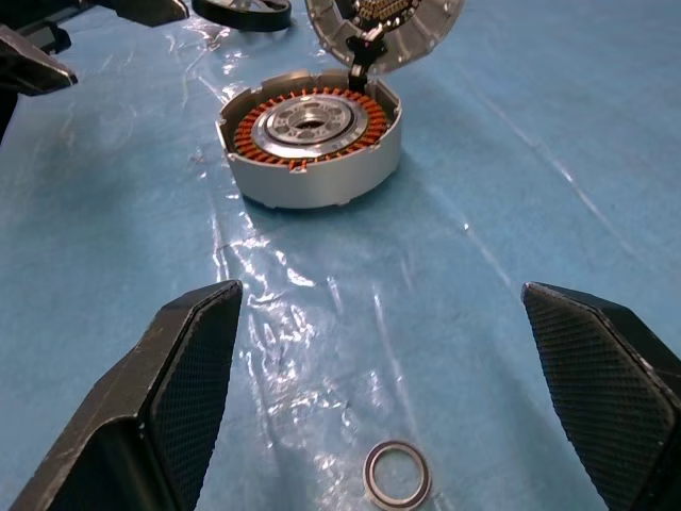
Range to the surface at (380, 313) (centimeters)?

Approximately 17.2 centimeters

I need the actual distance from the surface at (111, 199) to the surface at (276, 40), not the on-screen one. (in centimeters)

Approximately 20.8 centimeters

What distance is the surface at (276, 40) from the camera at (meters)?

Approximately 0.355 meters

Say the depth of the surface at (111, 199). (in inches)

Approximately 9.3 inches

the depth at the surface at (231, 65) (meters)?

Approximately 0.334 meters

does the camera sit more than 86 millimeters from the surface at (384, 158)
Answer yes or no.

Yes

